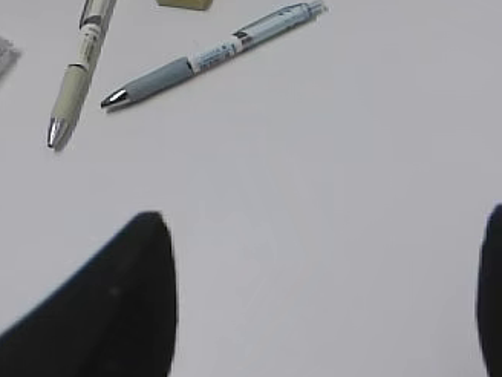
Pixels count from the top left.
An arrow in the image starts at the pale blue pen at (280, 22) and ends at the white pen at (94, 23). Ignoring vertical movement, which way does it point, left or right? left
Packing a shelf left to right in the order shown in the photo, does the pale blue pen at (280, 22) go in after or before the white pen at (94, 23)? after
